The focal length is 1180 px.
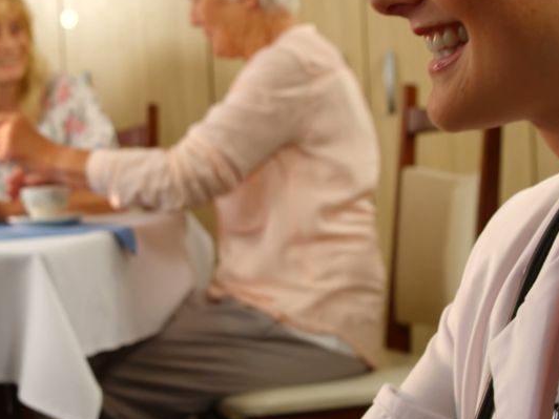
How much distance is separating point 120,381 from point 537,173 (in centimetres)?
173

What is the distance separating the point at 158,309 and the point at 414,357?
1.87ft

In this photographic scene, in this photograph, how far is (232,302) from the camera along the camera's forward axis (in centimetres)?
239

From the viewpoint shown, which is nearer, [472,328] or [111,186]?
[472,328]

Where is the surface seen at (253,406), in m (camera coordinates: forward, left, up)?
(2.18, 0.05, -0.36)

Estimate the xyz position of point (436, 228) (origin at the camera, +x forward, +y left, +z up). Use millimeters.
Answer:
(2533, -331, -40)

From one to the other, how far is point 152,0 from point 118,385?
1.77 meters

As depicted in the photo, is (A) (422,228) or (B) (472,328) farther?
(A) (422,228)

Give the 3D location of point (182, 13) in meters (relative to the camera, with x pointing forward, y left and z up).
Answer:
(3.78, 0.31, 0.63)

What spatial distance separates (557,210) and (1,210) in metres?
1.81

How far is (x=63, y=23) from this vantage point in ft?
12.4

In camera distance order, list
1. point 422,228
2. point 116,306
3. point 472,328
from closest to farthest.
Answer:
point 472,328 < point 116,306 < point 422,228

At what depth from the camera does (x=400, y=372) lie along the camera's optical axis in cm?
237

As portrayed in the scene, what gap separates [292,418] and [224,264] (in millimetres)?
452

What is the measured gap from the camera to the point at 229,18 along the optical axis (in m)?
2.63

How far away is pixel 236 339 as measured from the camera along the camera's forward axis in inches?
91.2

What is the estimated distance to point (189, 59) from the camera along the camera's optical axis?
375 cm

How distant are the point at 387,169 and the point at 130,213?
1.24m

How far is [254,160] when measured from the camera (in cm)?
241

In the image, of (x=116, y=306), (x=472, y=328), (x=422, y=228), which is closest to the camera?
(x=472, y=328)

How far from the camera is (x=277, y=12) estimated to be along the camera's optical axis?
2.62m

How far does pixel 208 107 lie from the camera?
12.2ft
